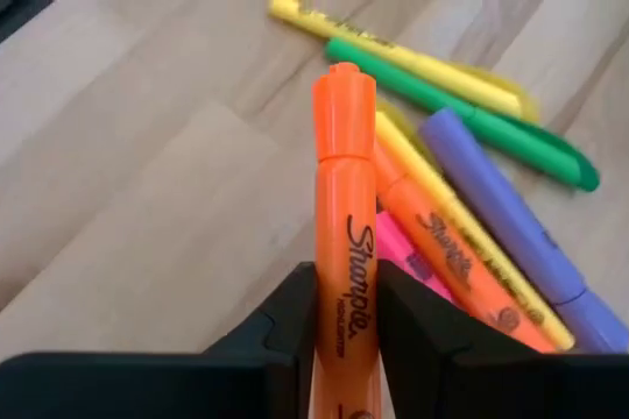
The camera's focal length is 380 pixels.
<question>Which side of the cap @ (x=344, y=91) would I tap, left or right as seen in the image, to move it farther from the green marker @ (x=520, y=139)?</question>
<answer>Right</answer>
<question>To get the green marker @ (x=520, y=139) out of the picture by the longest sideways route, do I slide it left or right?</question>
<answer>Left</answer>
